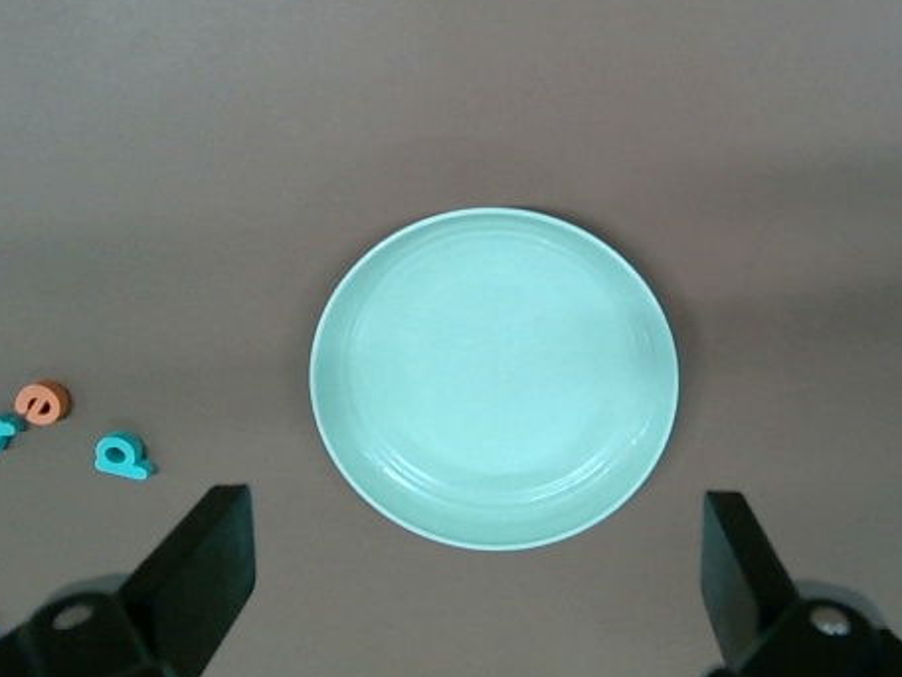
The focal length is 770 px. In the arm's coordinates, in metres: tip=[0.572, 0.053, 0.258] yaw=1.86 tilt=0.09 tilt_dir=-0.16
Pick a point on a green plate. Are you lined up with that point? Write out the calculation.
Green plate: pixel (493, 379)
Where the gripper would land: (528, 246)
Offset right in the picture ≈ -0.022 m
Offset up in the picture ≈ -0.077 m
Picture right, in the arm's axes = (cos(yaw), sin(yaw)) = (cos(1.86), sin(1.86)) = (-0.285, 0.958)
Picture up, in the arm's axes = (-sin(yaw), cos(yaw)) = (-0.958, -0.285)
Move = offset right × picture right + offset up × picture up = -0.022 × (-0.285, 0.958) + (-0.077) × (-0.958, -0.285) = (0.080, 0.001) m
Goal = tip + move = (0.572, 0.053) + (0.080, 0.001) = (0.652, 0.054) m
Length of the move = √(0.080² + 0.001²) = 0.080 m
Lined up (within 0.02 m)? 0.080 ≥ 0.02, so no
